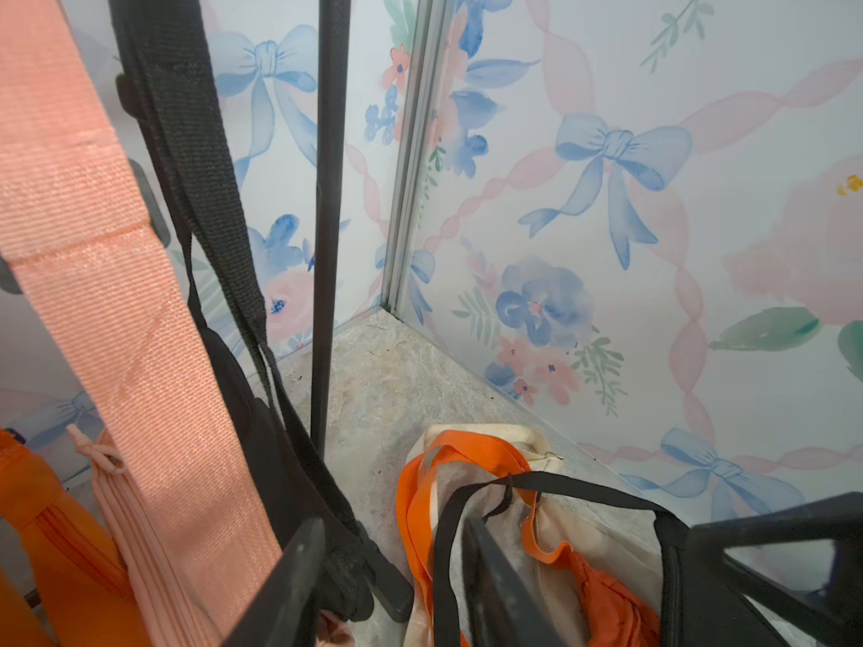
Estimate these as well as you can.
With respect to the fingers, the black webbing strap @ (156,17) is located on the left.
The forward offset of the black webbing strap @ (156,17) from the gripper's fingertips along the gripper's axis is 8 centimeters.
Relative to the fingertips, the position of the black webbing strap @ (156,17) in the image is higher.
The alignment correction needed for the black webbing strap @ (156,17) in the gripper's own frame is 7 centimeters to the left and 12 centimeters up.
